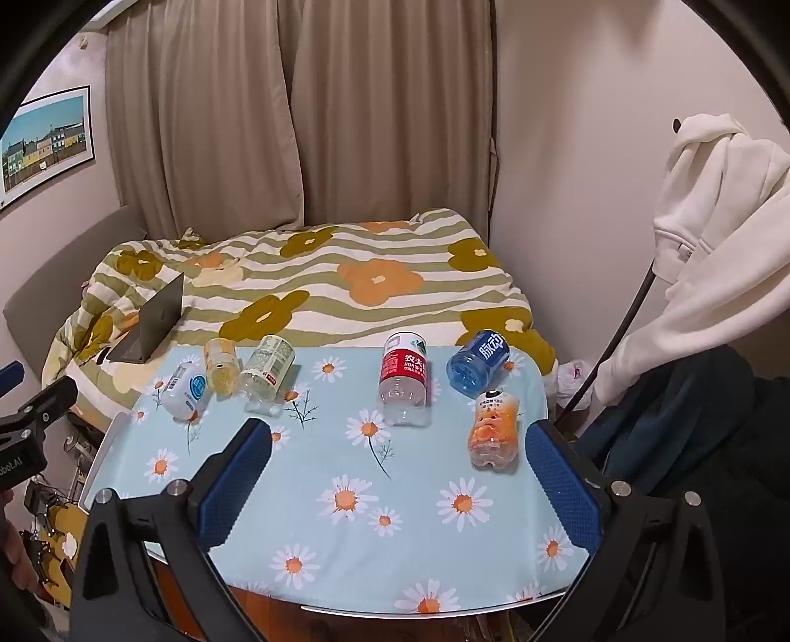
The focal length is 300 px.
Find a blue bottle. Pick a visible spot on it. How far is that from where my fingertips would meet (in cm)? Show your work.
Where the fingertips would meet: at (398, 419), depth ≈ 12.9 cm
Blue bottle: at (473, 366), depth ≈ 39.7 cm
Ahead = object depth - fingertip depth = 39.7 - 12.9 = 26.8 cm
Right of the fingertips ≈ 10.3 cm
Down from the fingertips ≈ 0.5 cm
Distance = sqrt(ahead^2 + right^2 + down^2) = sqrt(26.8^2 + 10.3^2 + 0.5^2) = 28.7 cm
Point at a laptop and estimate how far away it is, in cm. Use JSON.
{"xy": [160, 313], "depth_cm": 79.0}
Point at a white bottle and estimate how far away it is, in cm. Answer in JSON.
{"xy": [182, 395], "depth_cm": 36.2}
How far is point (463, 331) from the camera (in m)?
0.661
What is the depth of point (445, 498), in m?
0.310
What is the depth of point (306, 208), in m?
1.428
